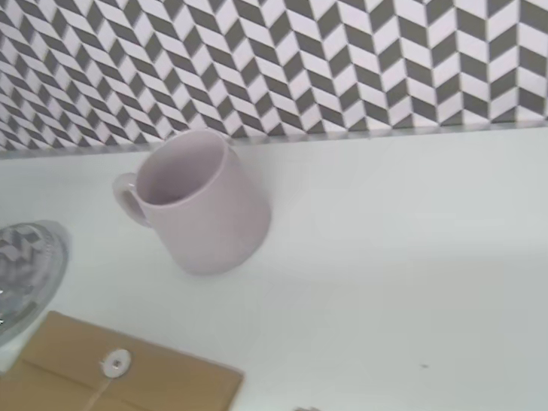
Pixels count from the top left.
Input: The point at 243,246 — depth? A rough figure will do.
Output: 457 millimeters from the camera.
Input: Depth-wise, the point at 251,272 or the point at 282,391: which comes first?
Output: I'd say the point at 282,391.
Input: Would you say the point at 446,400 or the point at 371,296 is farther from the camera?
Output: The point at 371,296 is the farther one.
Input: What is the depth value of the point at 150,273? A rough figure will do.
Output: I'd say 486 millimeters.
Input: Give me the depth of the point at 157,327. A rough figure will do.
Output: Estimated at 437 millimeters.
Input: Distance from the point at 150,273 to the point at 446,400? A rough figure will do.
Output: Looks like 289 millimeters.
